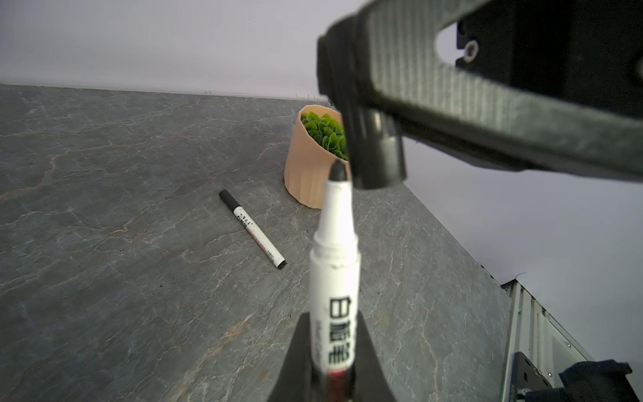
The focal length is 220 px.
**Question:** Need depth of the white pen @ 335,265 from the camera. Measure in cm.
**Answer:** 5.6 centimeters

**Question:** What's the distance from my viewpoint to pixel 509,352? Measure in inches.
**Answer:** 16.0 inches

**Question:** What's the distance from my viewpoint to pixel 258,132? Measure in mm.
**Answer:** 470 millimeters

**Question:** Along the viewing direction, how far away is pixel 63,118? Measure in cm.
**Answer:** 29.9 centimeters

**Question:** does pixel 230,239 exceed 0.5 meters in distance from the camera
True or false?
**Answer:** false

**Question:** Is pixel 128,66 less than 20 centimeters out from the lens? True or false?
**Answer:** false

